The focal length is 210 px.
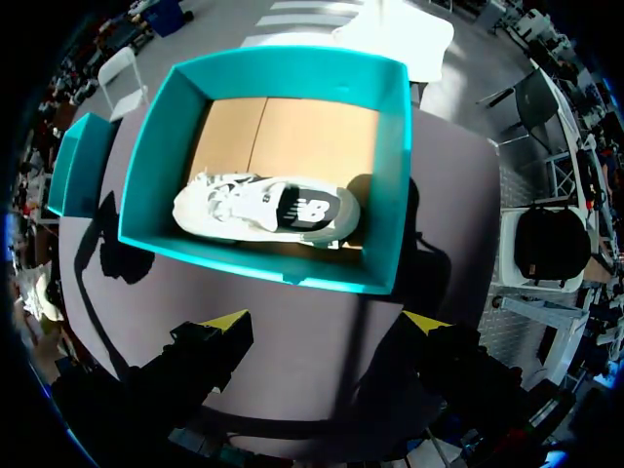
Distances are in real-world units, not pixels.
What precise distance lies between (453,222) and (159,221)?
1.762 ft

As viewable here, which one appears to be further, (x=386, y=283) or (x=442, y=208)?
(x=442, y=208)

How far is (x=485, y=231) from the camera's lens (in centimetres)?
33.8

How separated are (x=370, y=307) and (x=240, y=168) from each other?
328 millimetres

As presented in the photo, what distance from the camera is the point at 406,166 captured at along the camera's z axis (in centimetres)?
18.9

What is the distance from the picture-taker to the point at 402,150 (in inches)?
7.63

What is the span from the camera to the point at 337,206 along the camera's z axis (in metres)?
0.269

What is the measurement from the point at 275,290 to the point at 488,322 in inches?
66.48

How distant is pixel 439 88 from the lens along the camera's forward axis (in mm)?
1111

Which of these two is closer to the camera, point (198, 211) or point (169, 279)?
point (198, 211)

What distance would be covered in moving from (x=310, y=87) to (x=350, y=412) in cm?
65.9

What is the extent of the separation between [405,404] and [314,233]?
0.462 meters

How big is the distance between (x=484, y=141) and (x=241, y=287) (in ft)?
1.973

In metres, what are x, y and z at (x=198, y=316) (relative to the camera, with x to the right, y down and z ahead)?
(-0.249, 0.150, 0.326)

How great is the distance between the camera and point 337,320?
0.333m

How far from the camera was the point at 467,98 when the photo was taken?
3.670 feet

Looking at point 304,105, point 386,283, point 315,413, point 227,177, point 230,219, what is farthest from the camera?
point 315,413

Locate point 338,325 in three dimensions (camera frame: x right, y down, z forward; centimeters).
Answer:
(2.2, 14.7, 33.4)

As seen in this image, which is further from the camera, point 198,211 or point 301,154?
point 301,154

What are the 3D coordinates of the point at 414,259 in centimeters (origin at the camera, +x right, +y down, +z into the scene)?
(15.5, 3.5, 33.5)

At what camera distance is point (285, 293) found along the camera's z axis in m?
0.329

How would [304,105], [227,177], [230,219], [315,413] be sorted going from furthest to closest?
[315,413]
[304,105]
[227,177]
[230,219]

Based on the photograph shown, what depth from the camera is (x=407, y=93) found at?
0.186 metres
